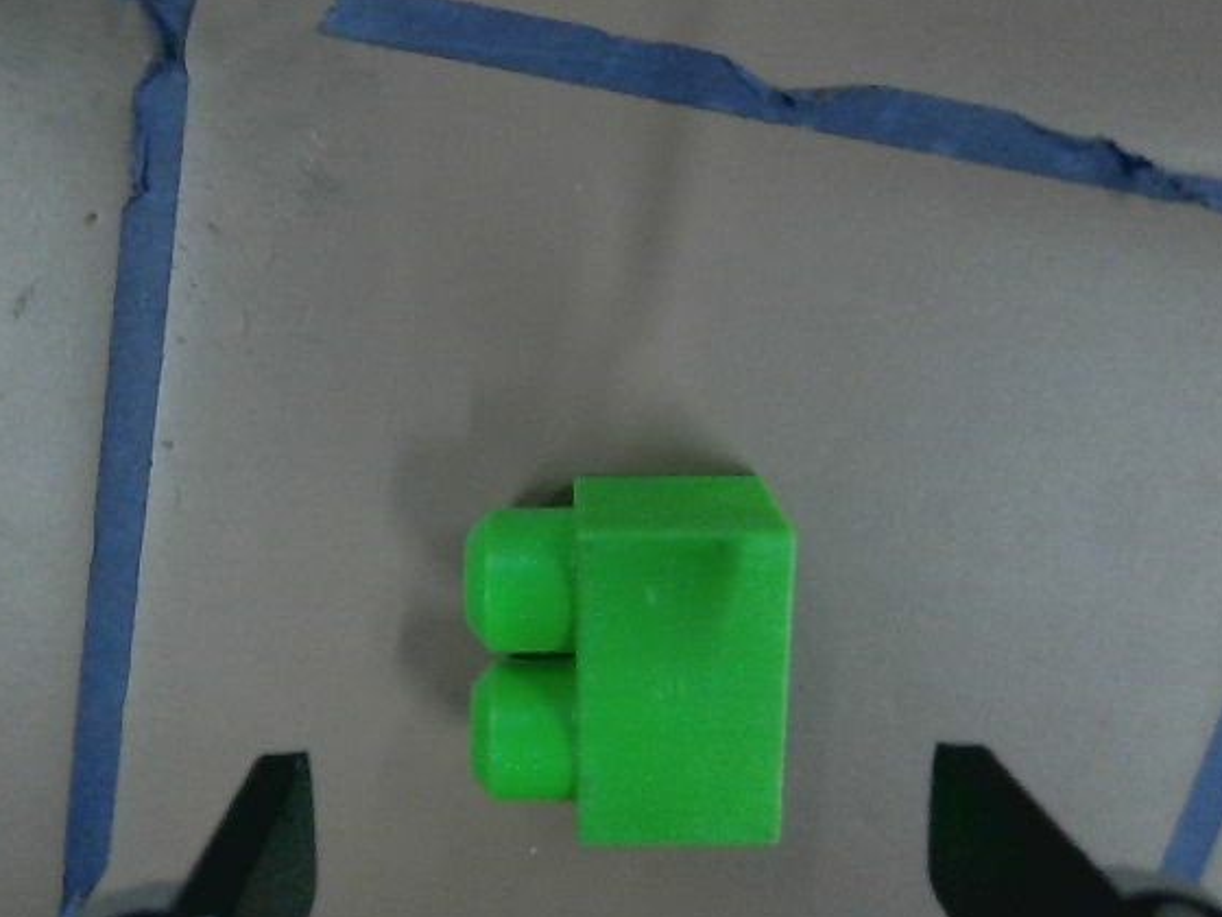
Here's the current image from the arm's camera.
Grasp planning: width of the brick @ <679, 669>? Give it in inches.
2.2 inches
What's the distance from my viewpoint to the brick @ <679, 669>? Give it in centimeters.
17.8 centimeters
